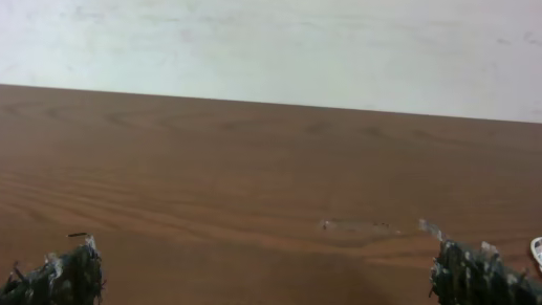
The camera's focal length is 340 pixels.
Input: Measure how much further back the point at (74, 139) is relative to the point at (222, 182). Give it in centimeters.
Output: 7.4 cm.
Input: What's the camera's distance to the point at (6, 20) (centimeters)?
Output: 60.1 cm.
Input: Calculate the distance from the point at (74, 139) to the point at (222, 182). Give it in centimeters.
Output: 24.7 cm.
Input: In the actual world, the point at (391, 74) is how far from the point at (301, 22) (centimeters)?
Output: 17.3 cm.
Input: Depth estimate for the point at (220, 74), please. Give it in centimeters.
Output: 60.4 cm.
